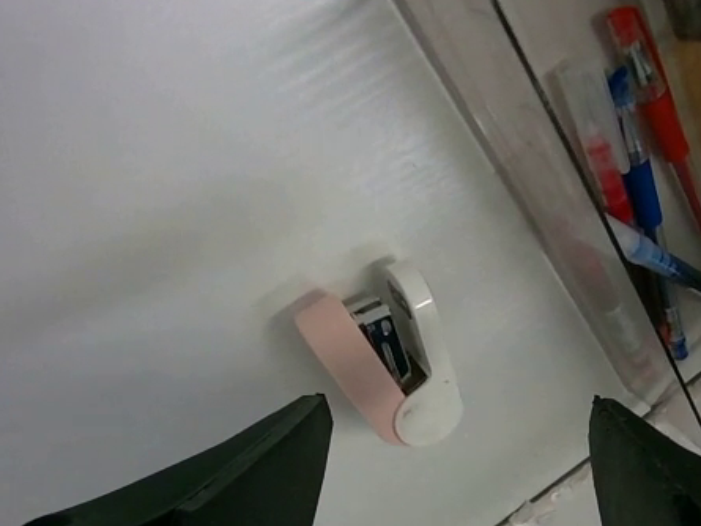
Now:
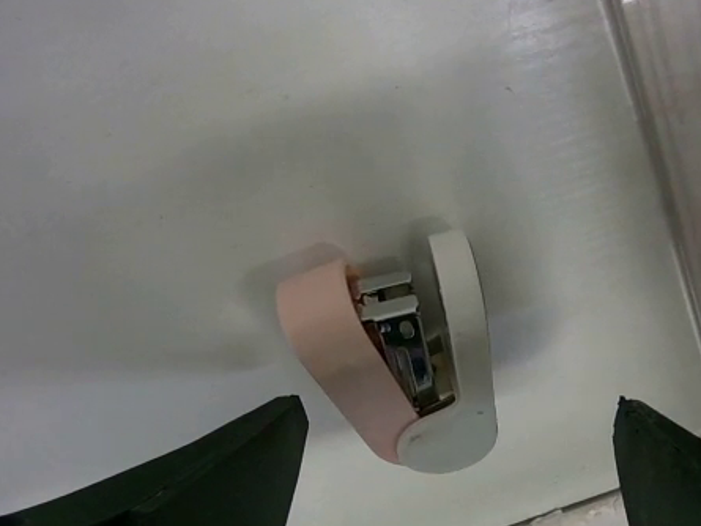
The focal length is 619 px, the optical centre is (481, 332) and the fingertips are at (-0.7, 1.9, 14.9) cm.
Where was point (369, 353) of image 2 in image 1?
[365, 347]
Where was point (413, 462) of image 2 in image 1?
[409, 436]
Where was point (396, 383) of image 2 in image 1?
[386, 370]
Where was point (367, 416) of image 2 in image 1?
[371, 403]
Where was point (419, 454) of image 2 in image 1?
[412, 427]
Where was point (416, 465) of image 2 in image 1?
[412, 439]
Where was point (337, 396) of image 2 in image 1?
[349, 386]
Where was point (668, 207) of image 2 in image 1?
[533, 227]
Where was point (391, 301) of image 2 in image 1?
[371, 311]
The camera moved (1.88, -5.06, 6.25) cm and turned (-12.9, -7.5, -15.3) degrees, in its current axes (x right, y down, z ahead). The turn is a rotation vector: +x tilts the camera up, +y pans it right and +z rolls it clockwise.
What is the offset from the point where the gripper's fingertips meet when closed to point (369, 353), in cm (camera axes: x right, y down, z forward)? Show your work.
Same point in image 1: (365, 347)
Lens distortion: small
Without the rotation = (365, 347) rotated by (12.9, 7.5, 15.3) degrees = (464, 187)
Disparity in y = 187 - 353 = -166 px
Pixels from centre = 187 - 332 = -145 px
Depth = (focal length * move down - pixels from centre * move ahead) / disparity = (619 * (-5.06) - (-145) * 6.25) / (-166) = (-3132.14 - (-906.25)) / (-166) = -2225.89 / (-166) = 13.4 cm
Right of the camera = (x - centre x) * depth / focal length = (369 - 481) * 13.4 / 619 = -2.4 cm
Down from the camera = (y - centre y) * depth / focal length = (353 - 332) * 13.4 / 619 = 0.5 cm
Offset = (right, down, depth) - fingertips = (-2.4, 0.5, 13.4) - (-0.7, 1.9, 14.9) = (-1.7, -1.4, -1.5) cm
Would closing now pinch that exact spot? no
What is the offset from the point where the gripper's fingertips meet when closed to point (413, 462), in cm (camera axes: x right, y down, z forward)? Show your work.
Same point in image 1: (409, 436)
Lens distortion: small
Without the rotation = (409, 436) rotated by (12.9, 7.5, 15.3) degrees = (484, 285)
Disparity in y = 285 - 462 = -177 px
Pixels from centre = 285 - 332 = -47 px
Depth = (focal length * move down - pixels from centre * move ahead) / disparity = (619 * (-5.06) - (-47) * 6.25) / (-177) = (-3132.14 - (-293.75)) / (-177) = -2838.39 / (-177) = 16.0 cm
Right of the camera = (x - centre x) * depth / focal length = (413 - 481) * 16.0 / 619 = -1.8 cm
Down from the camera = (y - centre y) * depth / focal length = (462 - 332) * 16.0 / 619 = 3.4 cm
Offset = (right, down, depth) - fingertips = (-1.8, 3.4, 16.0) - (-0.7, 1.9, 14.9) = (-1.1, 1.5, 1.1) cm
Would closing now pinch that exact spot? maybe
